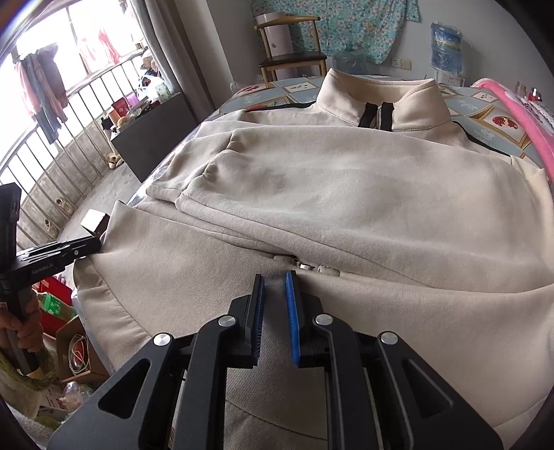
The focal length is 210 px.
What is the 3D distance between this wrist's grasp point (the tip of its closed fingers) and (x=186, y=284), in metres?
0.061

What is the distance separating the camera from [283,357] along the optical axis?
0.307ft

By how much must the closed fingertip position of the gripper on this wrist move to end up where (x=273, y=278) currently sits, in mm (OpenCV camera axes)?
(-2, -7, -4)

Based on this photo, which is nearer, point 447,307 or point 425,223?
point 447,307

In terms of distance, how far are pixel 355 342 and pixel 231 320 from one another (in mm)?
46

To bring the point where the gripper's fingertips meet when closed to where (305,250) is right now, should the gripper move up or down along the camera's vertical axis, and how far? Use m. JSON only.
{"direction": "up", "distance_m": 0.024}

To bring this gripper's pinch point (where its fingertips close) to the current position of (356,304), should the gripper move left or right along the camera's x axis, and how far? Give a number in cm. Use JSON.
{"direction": "right", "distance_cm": 4.2}

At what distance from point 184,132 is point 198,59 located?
674mm

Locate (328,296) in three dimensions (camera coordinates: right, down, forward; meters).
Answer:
(0.029, 0.036, 0.108)

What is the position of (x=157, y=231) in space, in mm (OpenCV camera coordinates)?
(-104, 2, 169)

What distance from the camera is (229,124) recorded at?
10.76 inches

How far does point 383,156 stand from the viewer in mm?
170

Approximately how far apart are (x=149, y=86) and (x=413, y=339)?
165.7 cm

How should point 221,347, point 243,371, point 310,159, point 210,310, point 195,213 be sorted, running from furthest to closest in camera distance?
point 310,159 > point 195,213 > point 210,310 > point 243,371 > point 221,347

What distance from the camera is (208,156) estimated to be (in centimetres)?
22.1

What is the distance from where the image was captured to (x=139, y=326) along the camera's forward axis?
114mm

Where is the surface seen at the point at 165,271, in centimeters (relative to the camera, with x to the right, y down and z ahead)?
(-8.1, 3.1, 14.3)

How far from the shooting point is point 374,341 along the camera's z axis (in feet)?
0.215

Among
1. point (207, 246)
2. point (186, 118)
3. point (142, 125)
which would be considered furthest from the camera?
point (186, 118)

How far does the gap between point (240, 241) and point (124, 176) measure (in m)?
1.868

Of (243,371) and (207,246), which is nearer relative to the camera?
(243,371)

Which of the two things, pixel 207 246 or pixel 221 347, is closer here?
pixel 221 347

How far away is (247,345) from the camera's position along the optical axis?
67mm

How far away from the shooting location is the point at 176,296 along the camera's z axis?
0.420ft

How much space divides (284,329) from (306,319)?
0.031 m

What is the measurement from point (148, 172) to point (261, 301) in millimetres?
1507

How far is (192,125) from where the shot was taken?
50.67 inches
